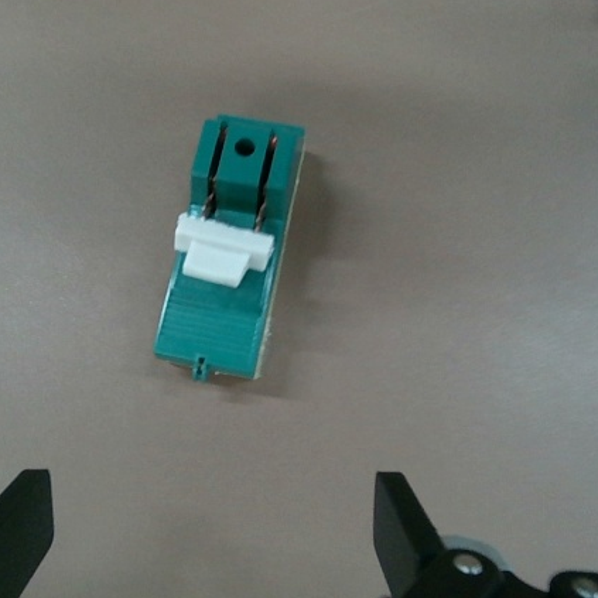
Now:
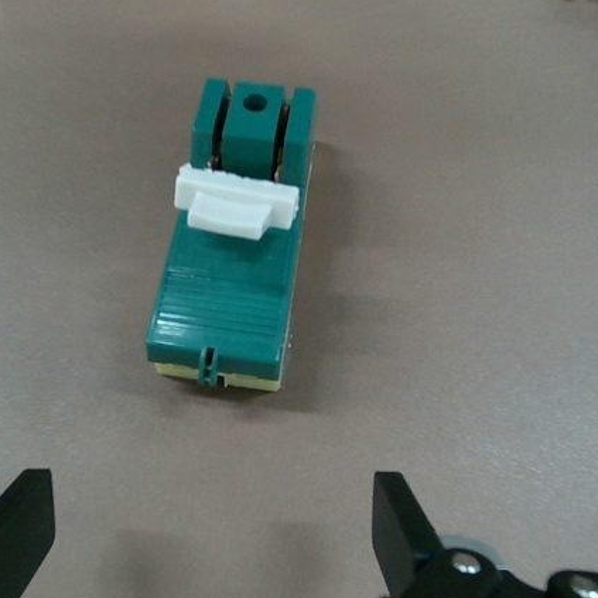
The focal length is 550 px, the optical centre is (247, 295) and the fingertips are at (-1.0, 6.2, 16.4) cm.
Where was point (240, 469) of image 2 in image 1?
[225, 439]
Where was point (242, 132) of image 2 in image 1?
[232, 176]
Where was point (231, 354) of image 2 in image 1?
[217, 363]
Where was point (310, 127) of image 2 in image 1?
[289, 171]
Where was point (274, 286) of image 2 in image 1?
[254, 309]
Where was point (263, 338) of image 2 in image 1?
[243, 351]
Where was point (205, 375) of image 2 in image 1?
[197, 374]
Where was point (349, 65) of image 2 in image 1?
[342, 69]
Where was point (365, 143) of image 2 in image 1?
[347, 153]
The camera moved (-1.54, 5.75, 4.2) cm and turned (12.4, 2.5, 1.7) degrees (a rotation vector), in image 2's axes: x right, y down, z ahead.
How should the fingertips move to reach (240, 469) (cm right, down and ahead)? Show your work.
Same point in image 1: (225, 439)
Lens distortion: small
With the camera's turn undone = (225, 439) rotated by (-12.4, -2.5, -1.7) degrees = (204, 578)
Shift in y = 578 - 469 = 109 px
Pixels from centre = 578 - 295 = 283 px
Depth = (focal length * move down - pixels from centre * move ahead) / shift = (550 * 5.75 - 283 * 4.2) / 109 = (3162.5 - 1188.6) / 109 = 1973.9 / 109 = 18.1 cm
Right of the camera = (x - centre x) * depth / focal length = (240 - 247) * 18.1 / 550 = -0.2 cm
Down from the camera = (y - centre y) * depth / focal length = (469 - 295) * 18.1 / 550 = 5.7 cm
From the fingertips = (right, down, depth) - fingertips = (-0.2, 5.7, 18.1) - (-1.0, 6.2, 16.4) = (0.8, -0.5, 1.7) cm
Between the fingers? no
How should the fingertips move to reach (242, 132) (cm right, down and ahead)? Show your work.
Same point in image 1: (232, 176)
Lens distortion: small
With the camera's turn undone = (232, 176) rotated by (-12.4, -2.5, -1.7) degrees = (207, 298)
Shift in y = 298 - 132 = 166 px
Pixels from centre = 298 - 295 = 3 px
Depth = (focal length * move down - pixels from centre * move ahead) / shift = (550 * 5.75 - 3 * 4.2) / 166 = (3162.5 - 12.6) / 166 = 3149.9 / 166 = 19.0 cm
Right of the camera = (x - centre x) * depth / focal length = (242 - 247) * 19.0 / 550 = -0.2 cm
Down from the camera = (y - centre y) * depth / focal length = (132 - 295) * 19.0 / 550 = -5.6 cm
From the fingertips = (right, down, depth) - fingertips = (-0.2, -5.6, 19.0) - (-1.0, 6.2, 16.4) = (0.8, -11.8, 2.6) cm
Between the fingers? no
